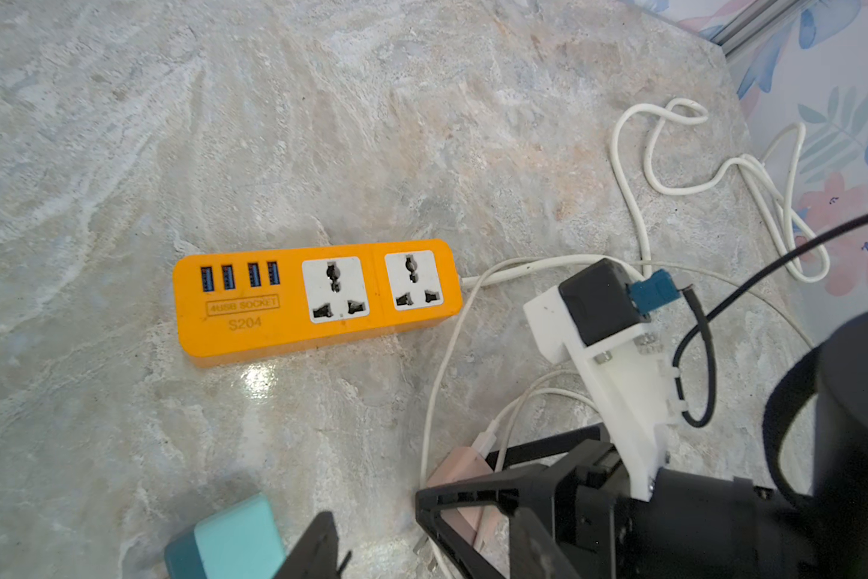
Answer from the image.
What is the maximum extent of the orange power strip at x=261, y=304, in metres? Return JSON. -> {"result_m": 0.157}
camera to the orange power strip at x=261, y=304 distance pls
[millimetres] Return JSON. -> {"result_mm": 209}
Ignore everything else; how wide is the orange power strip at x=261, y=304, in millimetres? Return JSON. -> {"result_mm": 51}
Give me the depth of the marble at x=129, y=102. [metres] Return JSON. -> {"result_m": 0.237}
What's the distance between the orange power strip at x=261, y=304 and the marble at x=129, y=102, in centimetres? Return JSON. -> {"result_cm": 14.5}
